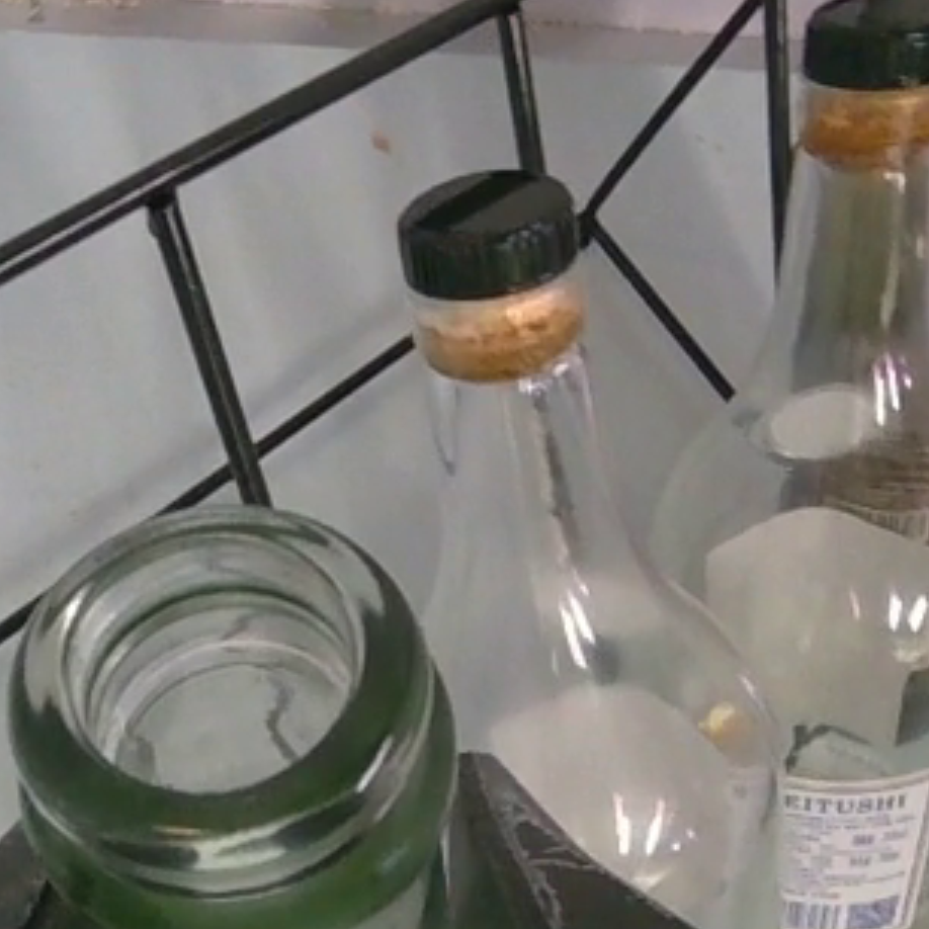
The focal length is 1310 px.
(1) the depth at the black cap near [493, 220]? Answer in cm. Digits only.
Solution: 20.2
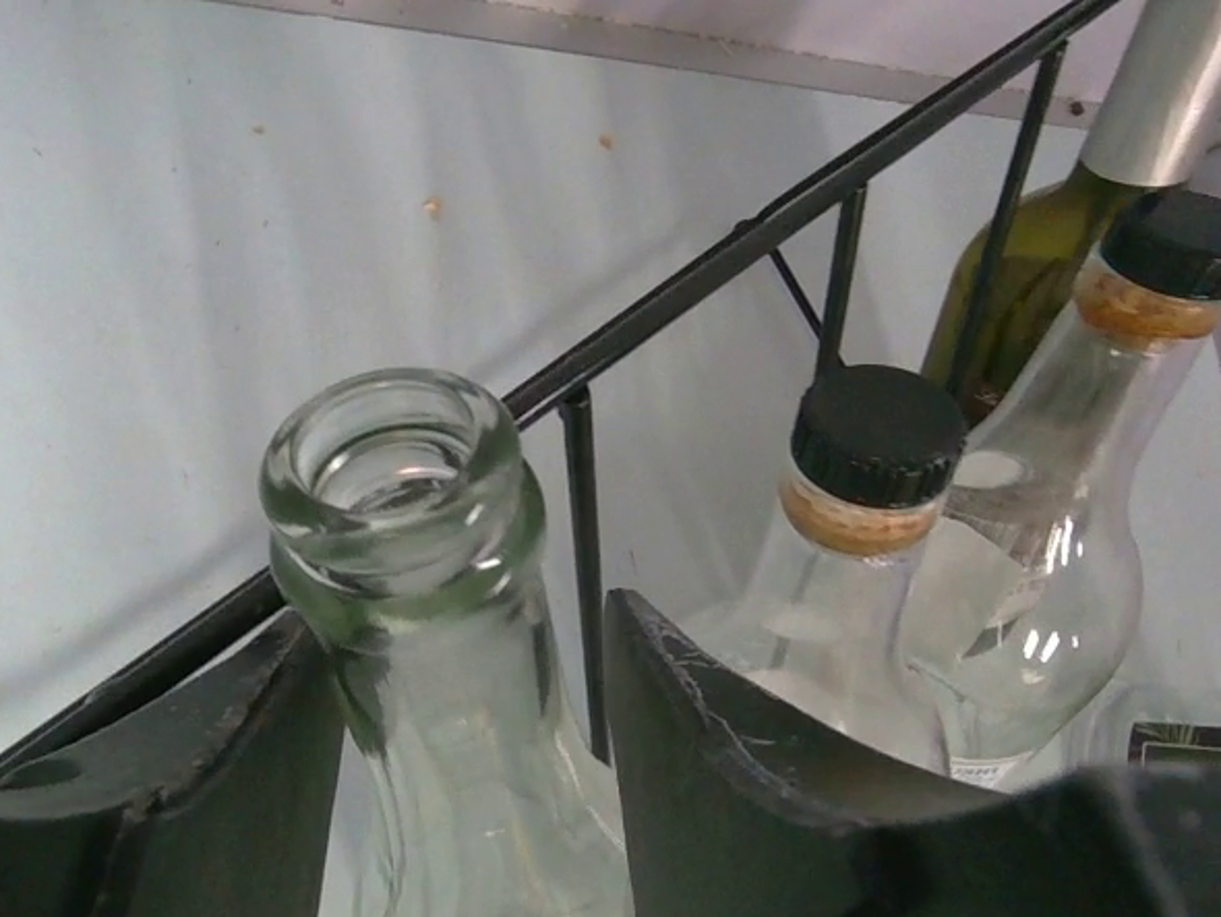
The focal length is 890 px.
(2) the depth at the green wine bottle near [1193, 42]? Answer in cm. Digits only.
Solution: 22.1
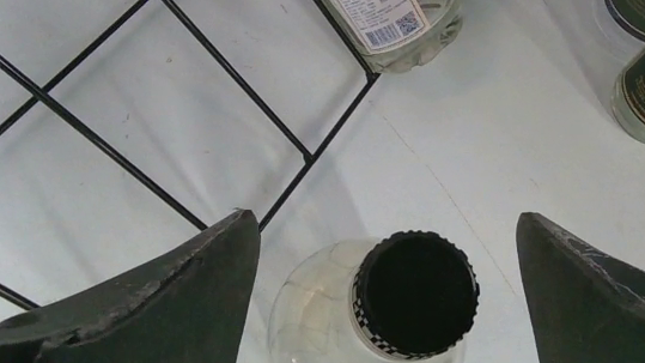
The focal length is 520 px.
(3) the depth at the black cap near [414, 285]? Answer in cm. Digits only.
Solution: 11.5
